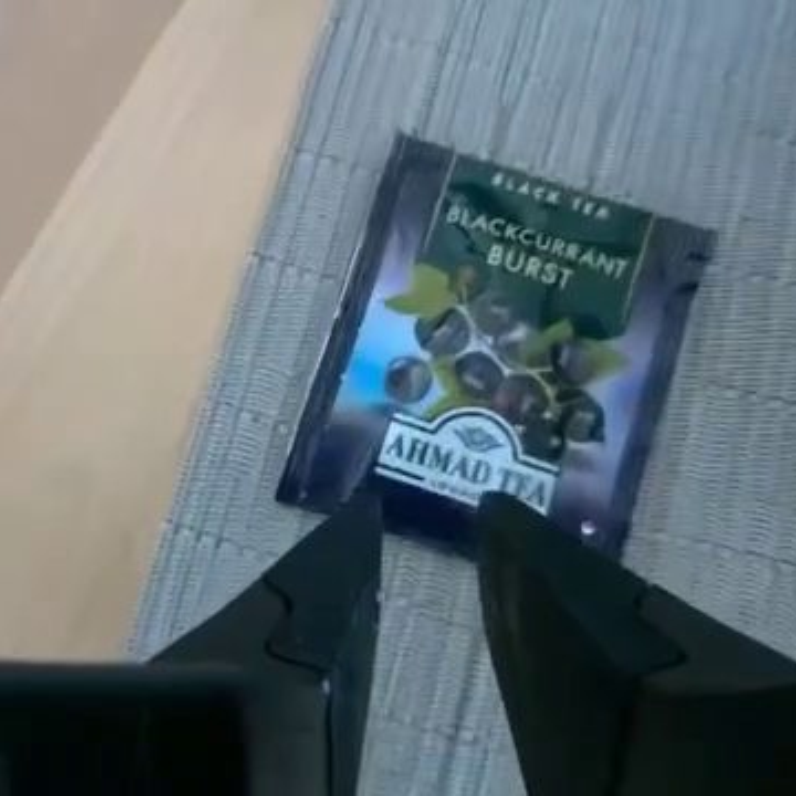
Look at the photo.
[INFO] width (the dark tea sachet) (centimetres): 7
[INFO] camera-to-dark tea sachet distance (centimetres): 15
